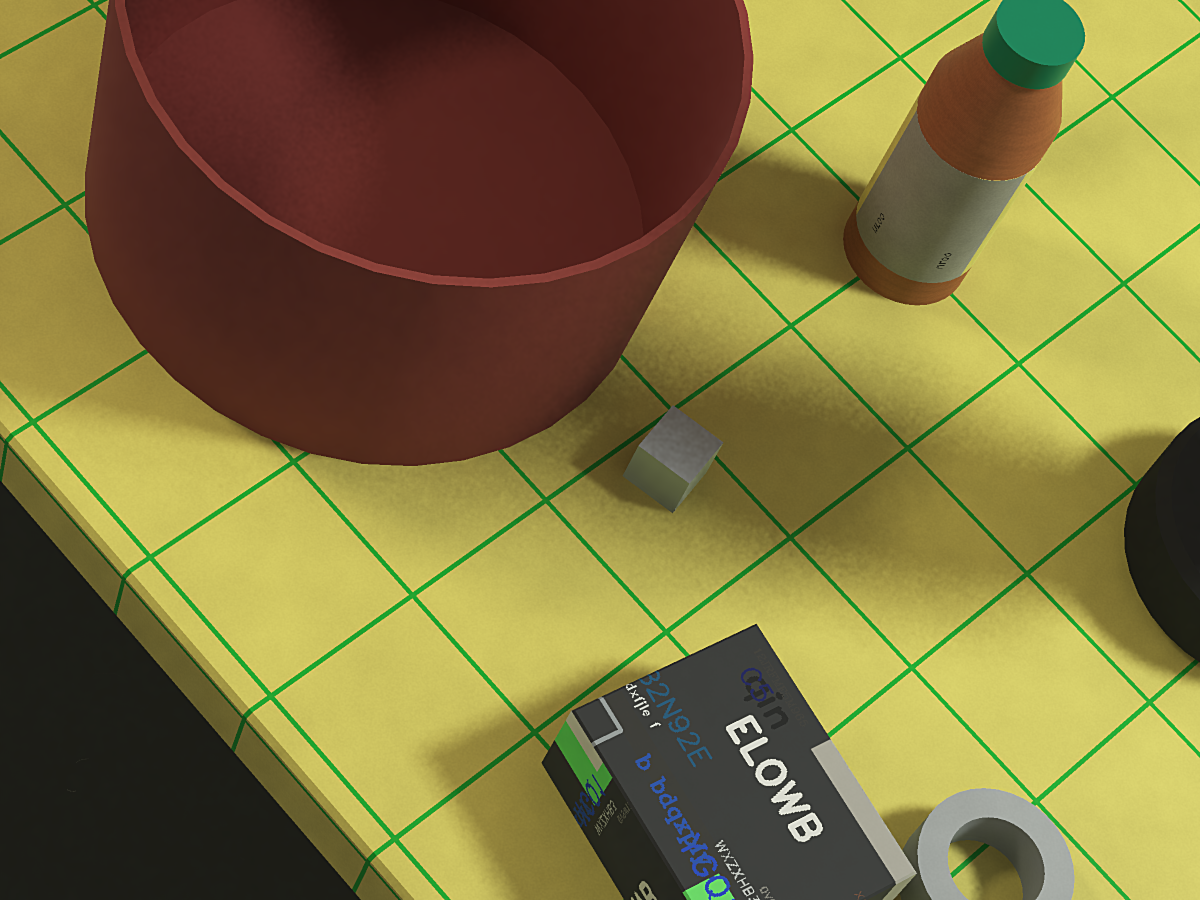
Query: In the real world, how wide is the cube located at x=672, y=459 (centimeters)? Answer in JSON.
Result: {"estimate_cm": 2.2}
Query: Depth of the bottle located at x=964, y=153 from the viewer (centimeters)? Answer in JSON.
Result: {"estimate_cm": 100.7}
